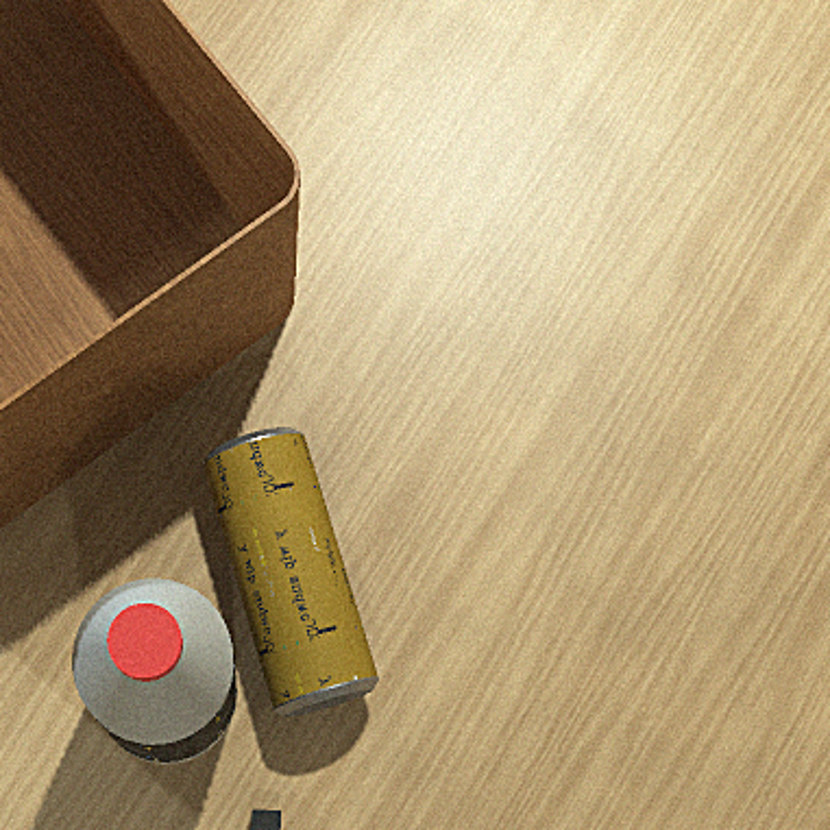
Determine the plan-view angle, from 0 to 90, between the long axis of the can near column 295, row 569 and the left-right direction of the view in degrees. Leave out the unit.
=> 73
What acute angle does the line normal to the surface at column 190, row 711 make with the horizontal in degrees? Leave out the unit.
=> 28
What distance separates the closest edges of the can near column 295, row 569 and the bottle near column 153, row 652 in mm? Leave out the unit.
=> 13
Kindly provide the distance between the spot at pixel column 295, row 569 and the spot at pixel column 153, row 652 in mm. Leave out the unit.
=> 165
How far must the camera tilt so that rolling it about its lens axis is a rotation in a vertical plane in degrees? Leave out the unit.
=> 75
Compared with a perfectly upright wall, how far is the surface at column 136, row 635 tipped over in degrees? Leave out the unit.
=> 90
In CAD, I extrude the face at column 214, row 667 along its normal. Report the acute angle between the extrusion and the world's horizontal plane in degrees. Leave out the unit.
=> 29
